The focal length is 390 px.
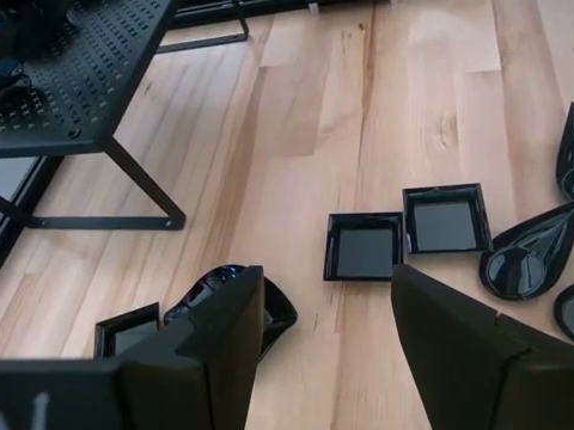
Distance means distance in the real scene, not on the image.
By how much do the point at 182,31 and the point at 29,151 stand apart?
1.259 feet

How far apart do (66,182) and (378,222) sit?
15.29 inches

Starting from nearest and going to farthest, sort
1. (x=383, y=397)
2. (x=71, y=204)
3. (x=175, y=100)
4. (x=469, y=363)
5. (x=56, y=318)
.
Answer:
(x=469, y=363) → (x=383, y=397) → (x=56, y=318) → (x=71, y=204) → (x=175, y=100)

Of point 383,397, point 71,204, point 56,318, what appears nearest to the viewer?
point 383,397

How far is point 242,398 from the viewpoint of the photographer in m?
0.08

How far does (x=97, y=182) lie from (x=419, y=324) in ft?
1.53

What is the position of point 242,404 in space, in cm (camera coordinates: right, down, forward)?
(-1.0, 4.0, 8.2)

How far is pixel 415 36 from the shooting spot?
0.45 meters

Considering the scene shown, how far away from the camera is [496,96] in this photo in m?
0.37

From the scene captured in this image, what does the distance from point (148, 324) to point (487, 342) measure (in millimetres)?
328

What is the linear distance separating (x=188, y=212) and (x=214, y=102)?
0.538 ft

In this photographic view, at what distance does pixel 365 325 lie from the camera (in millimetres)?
293

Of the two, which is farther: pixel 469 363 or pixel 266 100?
pixel 266 100

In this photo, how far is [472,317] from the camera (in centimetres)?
7.2

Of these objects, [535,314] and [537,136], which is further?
[537,136]

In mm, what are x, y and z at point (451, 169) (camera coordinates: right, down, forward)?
(148, -41, 345)

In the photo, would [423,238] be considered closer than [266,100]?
Yes

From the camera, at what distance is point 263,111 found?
1.494 ft

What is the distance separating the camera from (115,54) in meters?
0.34

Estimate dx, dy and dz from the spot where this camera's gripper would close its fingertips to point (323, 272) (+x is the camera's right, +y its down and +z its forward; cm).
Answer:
(1.8, 2.9, 21.7)

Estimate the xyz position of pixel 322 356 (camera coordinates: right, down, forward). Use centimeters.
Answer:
(2.7, 10.7, 29.0)

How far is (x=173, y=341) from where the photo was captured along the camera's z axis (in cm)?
6.5

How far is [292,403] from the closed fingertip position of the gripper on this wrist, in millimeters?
205

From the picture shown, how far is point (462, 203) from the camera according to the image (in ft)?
1.04

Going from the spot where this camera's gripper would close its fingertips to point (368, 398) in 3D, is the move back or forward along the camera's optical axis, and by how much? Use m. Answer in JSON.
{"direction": "forward", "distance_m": 0.157}

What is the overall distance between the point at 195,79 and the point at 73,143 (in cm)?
27.6

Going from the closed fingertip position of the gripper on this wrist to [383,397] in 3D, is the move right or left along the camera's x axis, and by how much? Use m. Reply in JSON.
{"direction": "right", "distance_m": 0.054}
